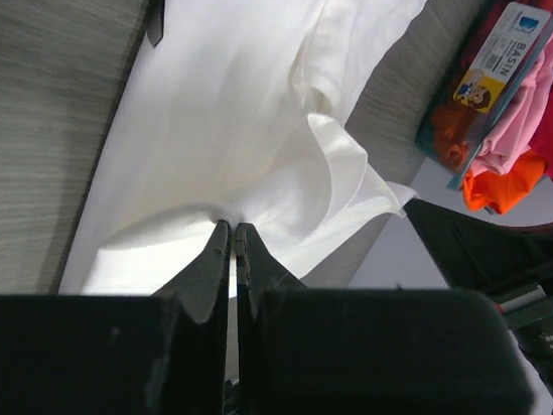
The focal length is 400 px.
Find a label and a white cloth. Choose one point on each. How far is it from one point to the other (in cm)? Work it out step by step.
Label: pixel (520, 24), depth ~ 45.4 cm
White cloth: pixel (282, 19), depth ~ 22.8 cm
Gap across the image ~ 31.0 cm
Depth gap = 45.4 - 22.8 = 22.6 cm
Total distance = sqrt(gap across the image**2 + depth gap**2) = sqrt(31.0**2 + 22.6**2) = 38.4 cm
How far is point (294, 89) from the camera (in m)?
0.260
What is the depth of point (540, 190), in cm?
63.4
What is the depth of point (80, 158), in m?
0.186
